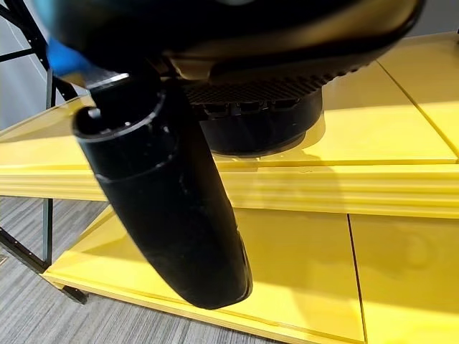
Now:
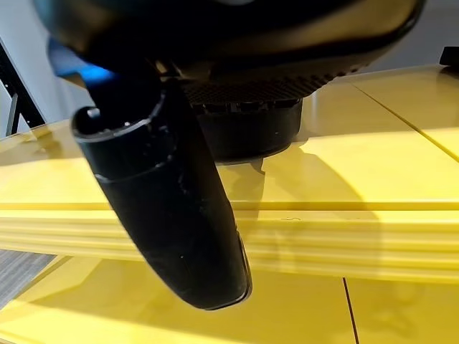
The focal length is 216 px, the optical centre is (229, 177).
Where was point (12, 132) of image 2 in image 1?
[51, 105]
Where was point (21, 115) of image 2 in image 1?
[56, 88]
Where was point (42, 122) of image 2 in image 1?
[75, 95]
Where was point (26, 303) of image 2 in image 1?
[79, 253]
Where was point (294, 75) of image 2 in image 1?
on the gripper
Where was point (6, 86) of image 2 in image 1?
[41, 60]
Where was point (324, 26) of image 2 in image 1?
on the gripper
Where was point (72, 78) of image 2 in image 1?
on the gripper
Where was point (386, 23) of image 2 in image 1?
on the gripper
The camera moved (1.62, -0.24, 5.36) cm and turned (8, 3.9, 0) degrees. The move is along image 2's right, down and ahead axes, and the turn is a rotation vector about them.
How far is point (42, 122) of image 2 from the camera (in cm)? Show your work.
Same point in image 1: (75, 95)
Lens distortion: small
Corrected for the turn = (75, 95) rotated by (-8, -3.9, 0) degrees = (59, 125)
Shift in x = 59 − 42 = 17 px
Pixels from centre = 59 − 229 = -170 px
Depth = (focal length × move right − pixels from centre × move ahead) ÷ shift = (216 × 1.62 − (-170) × 5.36) ÷ 17 = (349.92 − (-911.2)) ÷ 17 = 1261.12 ÷ 17 = 74.2 cm
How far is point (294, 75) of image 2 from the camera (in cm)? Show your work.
Same point in image 1: it moves with the camera, so can't triangulate
Depth ≈ 6.4 cm
